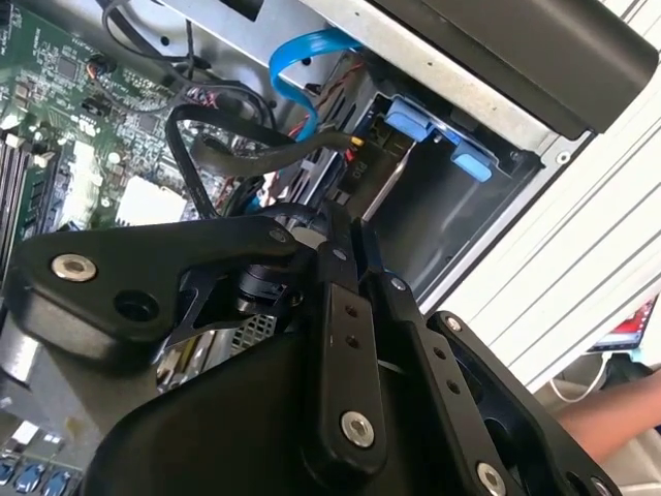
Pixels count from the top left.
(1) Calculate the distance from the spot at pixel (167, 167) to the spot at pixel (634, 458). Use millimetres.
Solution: 668
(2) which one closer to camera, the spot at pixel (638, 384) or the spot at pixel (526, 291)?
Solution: spot at pixel (526, 291)
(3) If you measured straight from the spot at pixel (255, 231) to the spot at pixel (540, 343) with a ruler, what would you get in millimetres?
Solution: 406
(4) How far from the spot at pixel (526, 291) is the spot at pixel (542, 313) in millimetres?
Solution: 35
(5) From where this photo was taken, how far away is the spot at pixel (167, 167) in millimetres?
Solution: 314
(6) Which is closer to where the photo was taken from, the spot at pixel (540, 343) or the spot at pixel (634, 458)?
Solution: spot at pixel (540, 343)
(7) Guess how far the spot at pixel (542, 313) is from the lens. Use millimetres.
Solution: 400
